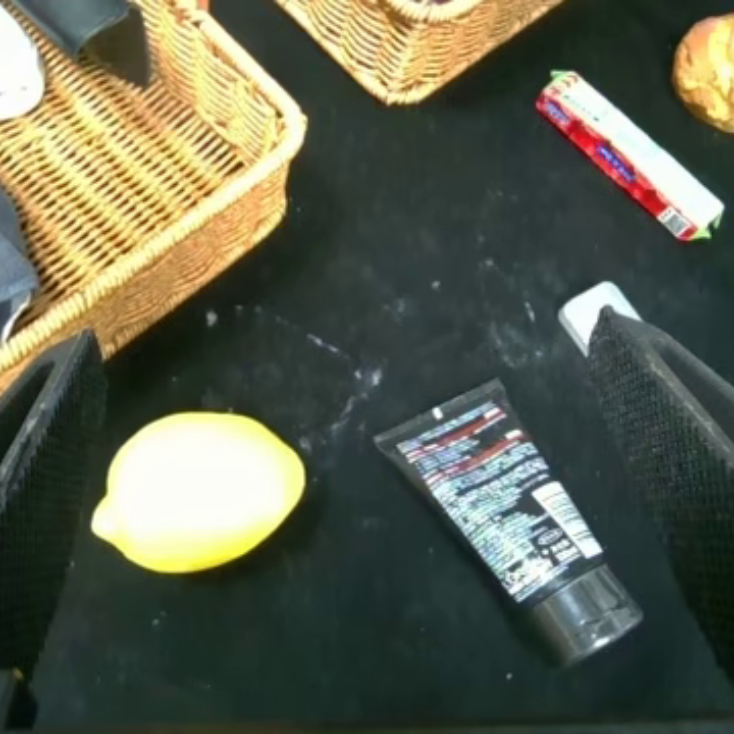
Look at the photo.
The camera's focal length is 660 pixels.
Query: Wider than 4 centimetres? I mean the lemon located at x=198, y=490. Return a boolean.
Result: True
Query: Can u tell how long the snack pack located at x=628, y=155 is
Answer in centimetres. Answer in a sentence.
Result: I make the snack pack located at x=628, y=155 about 13.1 centimetres.
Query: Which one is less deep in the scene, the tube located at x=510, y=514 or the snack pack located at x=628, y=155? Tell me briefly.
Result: Going with the tube.
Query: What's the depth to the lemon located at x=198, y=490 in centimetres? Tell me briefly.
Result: Depth: 25.9 centimetres.
